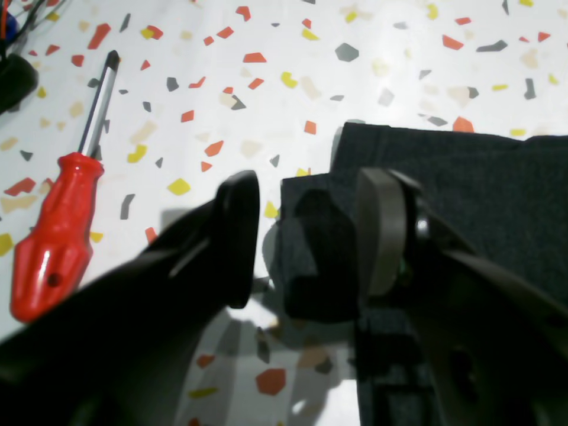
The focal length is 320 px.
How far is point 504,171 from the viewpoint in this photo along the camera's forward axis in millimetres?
158

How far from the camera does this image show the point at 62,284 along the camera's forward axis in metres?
0.16

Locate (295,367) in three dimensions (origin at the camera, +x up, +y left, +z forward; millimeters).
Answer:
(-75, -6, 155)

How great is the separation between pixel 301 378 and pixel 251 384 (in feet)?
0.08

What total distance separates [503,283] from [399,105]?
151mm

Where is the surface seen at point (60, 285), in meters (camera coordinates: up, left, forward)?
(-0.034, 0.104, 0.161)

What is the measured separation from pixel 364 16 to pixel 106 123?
17.3cm

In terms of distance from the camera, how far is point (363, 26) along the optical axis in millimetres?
204

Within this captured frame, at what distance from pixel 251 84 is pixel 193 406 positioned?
0.18m

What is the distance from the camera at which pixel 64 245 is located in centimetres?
16.4

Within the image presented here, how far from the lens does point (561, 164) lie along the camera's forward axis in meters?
0.15

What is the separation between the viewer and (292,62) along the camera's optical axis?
202 mm

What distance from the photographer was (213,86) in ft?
0.66

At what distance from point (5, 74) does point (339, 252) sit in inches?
8.29

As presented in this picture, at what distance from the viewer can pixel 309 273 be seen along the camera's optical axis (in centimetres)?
15.9

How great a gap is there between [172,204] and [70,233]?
0.05 m

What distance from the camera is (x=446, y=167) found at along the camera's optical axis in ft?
0.54

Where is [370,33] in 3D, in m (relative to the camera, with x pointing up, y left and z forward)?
(0.115, -0.056, 0.202)
